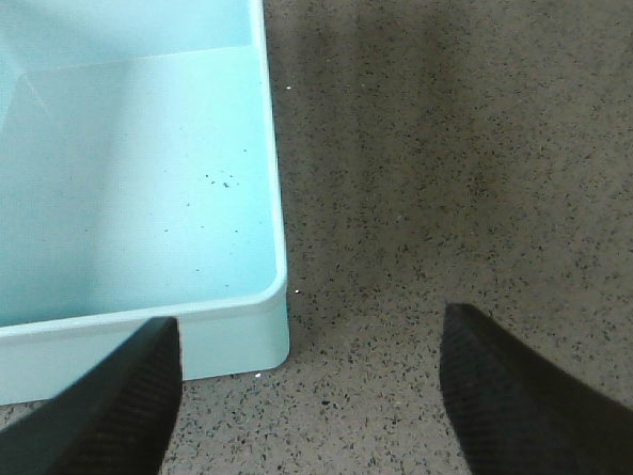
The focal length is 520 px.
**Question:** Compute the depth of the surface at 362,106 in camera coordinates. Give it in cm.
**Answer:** 41.5cm

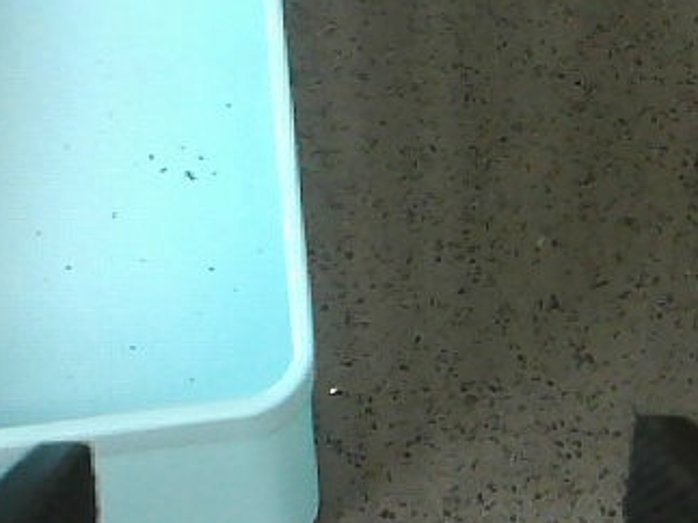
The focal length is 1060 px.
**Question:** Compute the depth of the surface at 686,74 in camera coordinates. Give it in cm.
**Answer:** 38.7cm

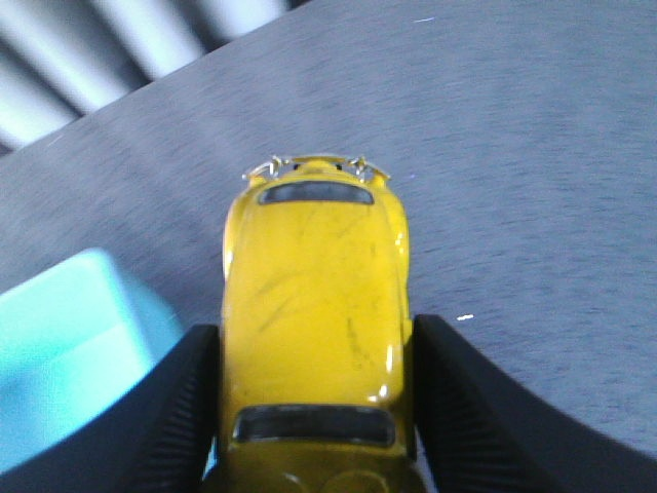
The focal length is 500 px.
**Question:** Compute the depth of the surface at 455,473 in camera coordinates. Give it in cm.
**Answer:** 8.7cm

